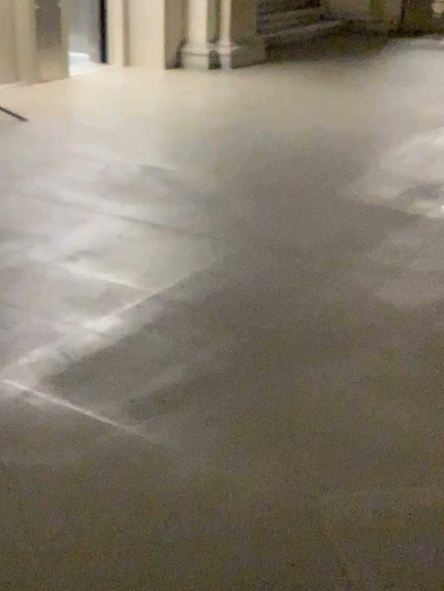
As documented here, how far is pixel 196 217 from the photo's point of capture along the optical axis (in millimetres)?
3953

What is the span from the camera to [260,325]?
292 centimetres

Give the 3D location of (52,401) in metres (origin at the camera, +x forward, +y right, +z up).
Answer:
(2.43, -0.48, -0.30)

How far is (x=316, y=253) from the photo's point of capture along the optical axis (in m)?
3.56

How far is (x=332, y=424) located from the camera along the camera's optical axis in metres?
2.36

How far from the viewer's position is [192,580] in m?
1.80

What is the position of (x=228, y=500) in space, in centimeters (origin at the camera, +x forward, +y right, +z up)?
(205, 1, -48)

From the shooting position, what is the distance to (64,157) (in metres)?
4.89

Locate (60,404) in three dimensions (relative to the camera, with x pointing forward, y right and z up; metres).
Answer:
(2.41, -0.45, -0.31)

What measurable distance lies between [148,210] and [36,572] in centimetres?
246

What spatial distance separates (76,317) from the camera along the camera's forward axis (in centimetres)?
294

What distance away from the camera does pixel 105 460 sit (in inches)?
85.4

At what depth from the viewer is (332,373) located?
263 cm
